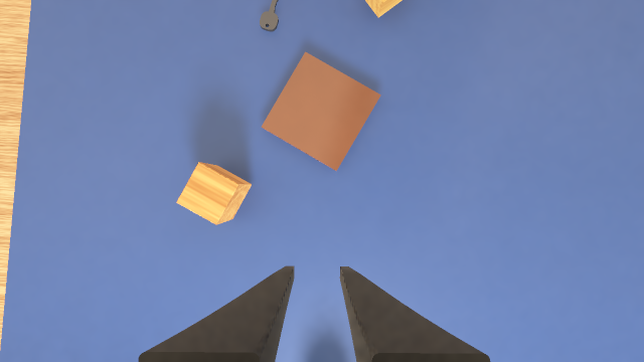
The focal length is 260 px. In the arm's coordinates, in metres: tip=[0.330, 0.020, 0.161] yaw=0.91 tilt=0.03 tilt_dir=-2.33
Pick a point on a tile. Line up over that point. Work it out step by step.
Tile: at (321, 111)
Where the gripper would land: (321, 234)
Gap right in the picture ≈ -0.003 m
Gap up in the picture ≈ 0.134 m
Picture right, in the arm's axes = (cos(yaw), sin(yaw)) = (cos(0.91), sin(0.91)) = (0.614, 0.790)
Picture up, in the arm's axes = (-sin(yaw), cos(yaw)) = (-0.790, 0.614)
Move = gap right * picture right + gap up * picture up = -0.003 * (0.614, 0.790) + 0.134 * (-0.790, 0.614) = (-0.108, 0.080) m
Target = tip + move = (0.330, 0.020) + (-0.108, 0.080) = (0.222, 0.100) m
Distance to move = sqrt((-0.108)^2 + 0.080^2) = 0.134 m
Already lined up (within 0.02 m)? 0.134 >= 0.02, so no
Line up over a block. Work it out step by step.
Block: at (213, 193)
Where the gripper would land: (321, 234)
Gap right in the picture ≈ -0.101 m
Gap up in the picture ≈ 0.044 m
Picture right, in the arm's axes = (cos(yaw), sin(yaw)) = (cos(0.91), sin(0.91)) = (0.614, 0.790)
Picture up, in the arm's axes = (-sin(yaw), cos(yaw)) = (-0.790, 0.614)
Move = gap right * picture right + gap up * picture up = -0.101 * (0.614, 0.790) + 0.044 * (-0.790, 0.614) = (-0.097, -0.053) m
Target = tip + move = (0.330, 0.020) + (-0.097, -0.053) = (0.233, -0.033) m
Distance to move = sqrt((-0.097)^2 + (-0.053)^2) = 0.111 m
Already lined up (within 0.02 m)? 0.111 >= 0.02, so no
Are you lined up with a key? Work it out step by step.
Key: at (270, 18)
Where the gripper would land: (321, 234)
Gap right in the picture ≈ -0.061 m
Gap up in the picture ≈ 0.238 m
Picture right, in the arm's axes = (cos(yaw), sin(yaw)) = (cos(0.91), sin(0.91)) = (0.614, 0.790)
Picture up, in the arm's axes = (-sin(yaw), cos(yaw)) = (-0.790, 0.614)
Move = gap right * picture right + gap up * picture up = -0.061 * (0.614, 0.790) + 0.238 * (-0.790, 0.614) = (-0.225, 0.098) m
Target = tip + move = (0.330, 0.020) + (-0.225, 0.098) = (0.105, 0.118) m
Distance to move = sqrt((-0.225)^2 + 0.098^2) = 0.245 m
Lined up (within 0.02 m)? 0.245 >= 0.02, so no
